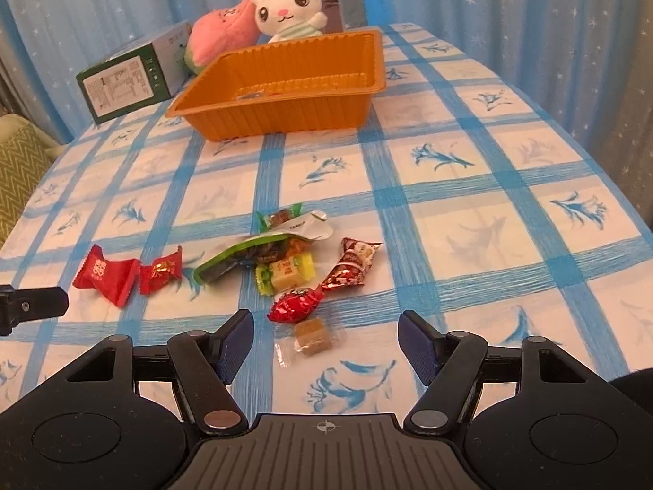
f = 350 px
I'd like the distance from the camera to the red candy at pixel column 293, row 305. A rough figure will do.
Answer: roughly 9 inches
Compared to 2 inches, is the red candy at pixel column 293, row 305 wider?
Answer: no
